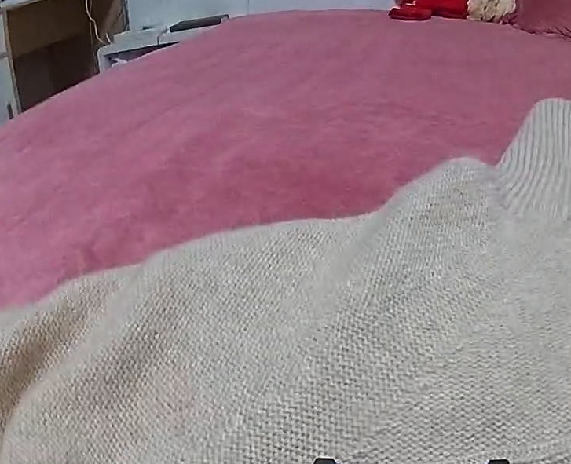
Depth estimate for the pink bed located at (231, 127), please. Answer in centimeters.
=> 37.8
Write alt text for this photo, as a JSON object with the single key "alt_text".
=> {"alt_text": "A cream knitted garment with a ribbed section lying on a fuzzy pink bed cover, with furniture in the background"}
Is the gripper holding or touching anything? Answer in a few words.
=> Not clear; knit fabric is close by
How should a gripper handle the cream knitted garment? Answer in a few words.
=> Grip gently, avoid snagging the knit
